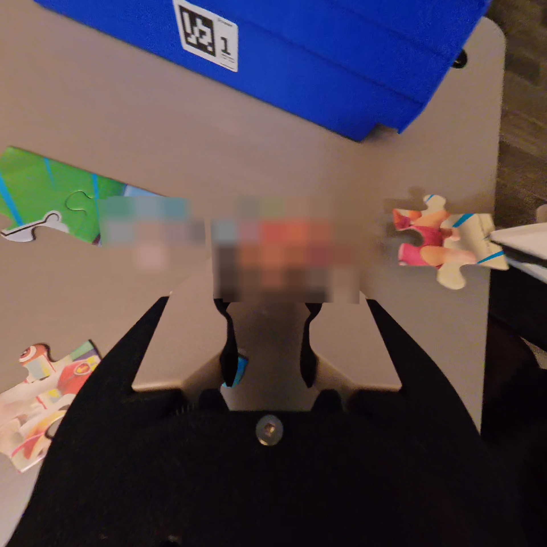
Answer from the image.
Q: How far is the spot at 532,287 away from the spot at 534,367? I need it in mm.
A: 99
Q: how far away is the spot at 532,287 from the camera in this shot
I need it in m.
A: 0.266
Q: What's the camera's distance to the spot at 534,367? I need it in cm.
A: 27.8
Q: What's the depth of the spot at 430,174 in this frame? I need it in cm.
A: 20.7
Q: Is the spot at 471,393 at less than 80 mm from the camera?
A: No
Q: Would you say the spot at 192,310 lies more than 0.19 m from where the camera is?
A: No
